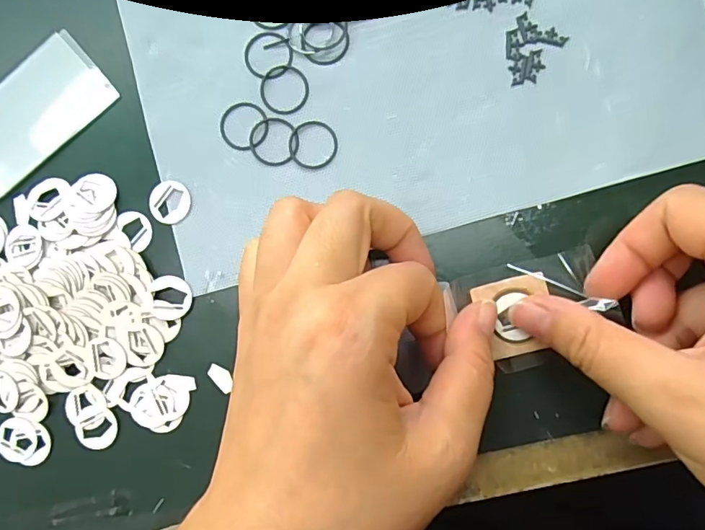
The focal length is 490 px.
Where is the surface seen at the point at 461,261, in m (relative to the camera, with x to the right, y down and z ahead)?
(0.045, -0.001, 0.199)

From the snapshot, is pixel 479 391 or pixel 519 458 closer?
pixel 479 391

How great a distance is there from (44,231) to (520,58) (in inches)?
8.42

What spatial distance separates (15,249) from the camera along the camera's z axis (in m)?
0.211

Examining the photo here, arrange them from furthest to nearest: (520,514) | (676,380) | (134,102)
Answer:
1. (520,514)
2. (134,102)
3. (676,380)

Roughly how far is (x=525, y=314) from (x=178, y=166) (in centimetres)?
15.4

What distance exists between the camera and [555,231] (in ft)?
0.643

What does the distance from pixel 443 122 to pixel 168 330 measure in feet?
0.472

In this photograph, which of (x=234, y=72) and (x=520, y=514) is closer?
(x=234, y=72)

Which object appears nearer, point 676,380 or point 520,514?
point 676,380

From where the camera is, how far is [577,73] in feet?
0.653

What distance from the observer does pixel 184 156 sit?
0.689 ft

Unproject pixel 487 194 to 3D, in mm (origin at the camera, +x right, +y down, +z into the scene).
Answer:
(55, -29, 198)

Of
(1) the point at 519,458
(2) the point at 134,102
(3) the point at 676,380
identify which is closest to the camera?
(3) the point at 676,380

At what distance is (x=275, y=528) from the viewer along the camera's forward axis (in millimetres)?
134

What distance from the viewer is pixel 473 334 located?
0.172m

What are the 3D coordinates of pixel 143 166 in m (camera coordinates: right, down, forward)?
(-0.090, -0.042, 0.210)

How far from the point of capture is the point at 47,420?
8.07 inches

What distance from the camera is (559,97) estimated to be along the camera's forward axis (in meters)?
0.199

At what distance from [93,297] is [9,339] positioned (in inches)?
1.56

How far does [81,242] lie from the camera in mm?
207

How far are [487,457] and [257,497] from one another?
0.097 m

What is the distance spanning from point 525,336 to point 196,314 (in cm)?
13.3
